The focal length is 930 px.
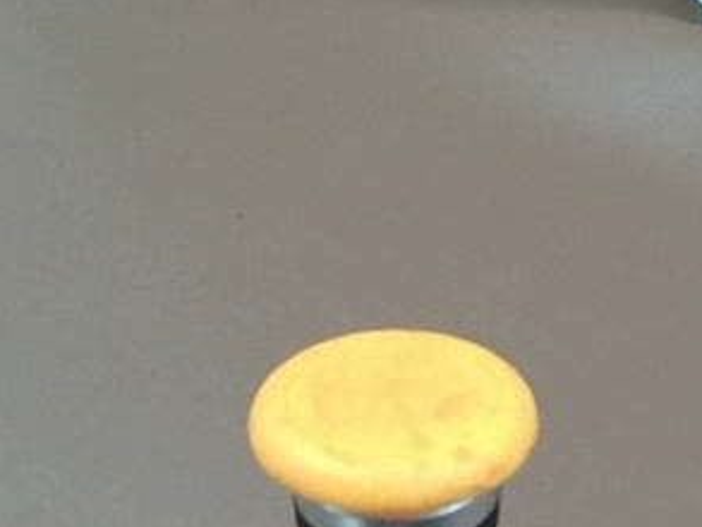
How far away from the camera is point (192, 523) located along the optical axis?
241 mm

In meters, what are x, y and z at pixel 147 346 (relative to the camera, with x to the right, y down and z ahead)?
(-0.062, 0.026, 0.292)

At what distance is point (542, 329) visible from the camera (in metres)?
0.28

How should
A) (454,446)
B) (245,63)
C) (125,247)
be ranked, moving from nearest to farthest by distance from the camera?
(454,446) → (125,247) → (245,63)

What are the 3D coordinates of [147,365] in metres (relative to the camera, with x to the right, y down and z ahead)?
(-0.060, 0.031, 0.286)

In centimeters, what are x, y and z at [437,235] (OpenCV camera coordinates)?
(2.9, -0.9, 31.4)

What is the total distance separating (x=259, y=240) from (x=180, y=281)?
0.03 m

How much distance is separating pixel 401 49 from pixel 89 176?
5.43 inches

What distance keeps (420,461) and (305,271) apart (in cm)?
19.8

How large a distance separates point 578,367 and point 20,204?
0.21 meters

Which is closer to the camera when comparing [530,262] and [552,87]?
[530,262]

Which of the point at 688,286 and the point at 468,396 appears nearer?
the point at 468,396

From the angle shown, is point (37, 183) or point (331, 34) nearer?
point (37, 183)

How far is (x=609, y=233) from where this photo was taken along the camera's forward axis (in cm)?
30.5

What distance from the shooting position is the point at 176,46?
0.43 m

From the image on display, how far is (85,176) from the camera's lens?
0.36m

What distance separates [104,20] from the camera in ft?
1.48

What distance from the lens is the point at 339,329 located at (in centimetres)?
28.7

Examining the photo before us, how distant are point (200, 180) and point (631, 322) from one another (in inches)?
6.50

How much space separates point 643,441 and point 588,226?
0.09 m

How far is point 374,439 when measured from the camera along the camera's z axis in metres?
0.12

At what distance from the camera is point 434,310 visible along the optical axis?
289 mm

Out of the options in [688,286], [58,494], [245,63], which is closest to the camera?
[58,494]
